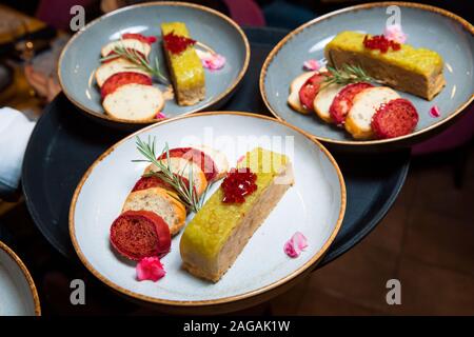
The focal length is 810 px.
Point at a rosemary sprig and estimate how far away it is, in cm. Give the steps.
Location: (169, 175)
Edge pixels: (136, 138), (201, 206)
Apparent size = √((201 - 136)² + (206 - 138)²) = 94 px
Actual size ≈ 8.6 cm
Distance = focal length · actual size / apparent size = 810 · 8.6 / 94 = 74.1 cm
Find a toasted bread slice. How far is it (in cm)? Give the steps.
Location: (159, 206)
Edge pixels: (130, 194), (185, 217)
Apparent size = √((185 - 130)² + (217 - 194)²) = 60 px
Actual size ≈ 5.4 cm
Distance = focal length · actual size / apparent size = 810 · 5.4 / 60 = 72.9 cm
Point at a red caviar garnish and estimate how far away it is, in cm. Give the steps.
Location: (380, 43)
Edge pixels: (363, 41), (400, 46)
Apparent size = √((400 - 363)² + (46 - 41)²) = 37 px
Actual size ≈ 3.9 cm
Distance = focal length · actual size / apparent size = 810 · 3.9 / 37 = 85.4 cm
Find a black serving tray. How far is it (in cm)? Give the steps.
Location: (92, 139)
Edge pixels: (25, 158), (408, 167)
Apparent size = √((408 - 25)² + (167 - 158)²) = 383 px
Actual size ≈ 37.3 cm
Distance = focal length · actual size / apparent size = 810 · 37.3 / 383 = 78.9 cm
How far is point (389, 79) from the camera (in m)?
0.853
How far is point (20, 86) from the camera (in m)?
1.085
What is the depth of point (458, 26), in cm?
85.6
